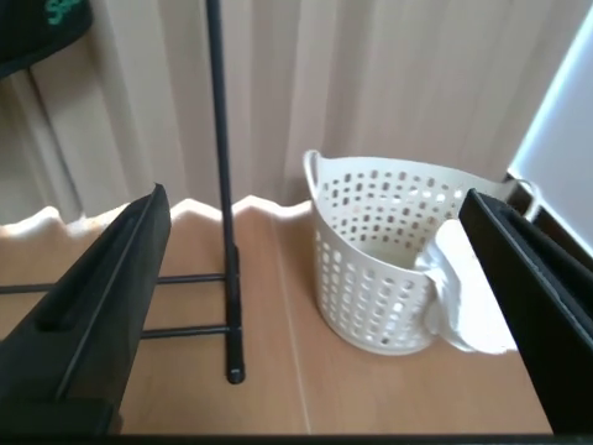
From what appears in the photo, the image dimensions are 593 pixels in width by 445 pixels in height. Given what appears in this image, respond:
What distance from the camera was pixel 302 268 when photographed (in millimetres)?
1135

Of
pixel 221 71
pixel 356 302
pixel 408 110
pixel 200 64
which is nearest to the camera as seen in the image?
pixel 221 71

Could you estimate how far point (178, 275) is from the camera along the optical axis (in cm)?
108.2

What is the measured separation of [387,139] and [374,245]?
0.33 m

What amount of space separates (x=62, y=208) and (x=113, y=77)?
1.376 feet

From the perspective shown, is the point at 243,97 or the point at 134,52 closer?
the point at 134,52

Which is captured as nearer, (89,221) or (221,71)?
(221,71)

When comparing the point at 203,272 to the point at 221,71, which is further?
the point at 203,272

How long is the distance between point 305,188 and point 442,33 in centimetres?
57.3

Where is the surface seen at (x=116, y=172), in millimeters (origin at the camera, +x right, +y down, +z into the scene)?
(-529, -147, 1165)

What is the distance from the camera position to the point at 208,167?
1176 mm

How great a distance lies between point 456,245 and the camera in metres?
0.73

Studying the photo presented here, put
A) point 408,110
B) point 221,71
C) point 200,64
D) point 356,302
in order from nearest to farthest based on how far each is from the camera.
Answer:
point 221,71, point 356,302, point 200,64, point 408,110

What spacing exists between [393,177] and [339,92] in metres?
0.29

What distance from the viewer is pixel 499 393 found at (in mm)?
883

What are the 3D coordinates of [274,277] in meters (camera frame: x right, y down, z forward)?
(-0.059, 0.152, 1.102)

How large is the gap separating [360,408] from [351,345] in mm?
151

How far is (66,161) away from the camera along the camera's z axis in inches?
41.32

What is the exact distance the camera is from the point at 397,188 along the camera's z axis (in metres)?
1.03

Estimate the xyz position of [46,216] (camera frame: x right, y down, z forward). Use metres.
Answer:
(-0.768, -0.017, 1.203)

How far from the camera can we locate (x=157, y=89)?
3.390 ft

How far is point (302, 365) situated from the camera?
904mm

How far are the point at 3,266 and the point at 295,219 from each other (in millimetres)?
846
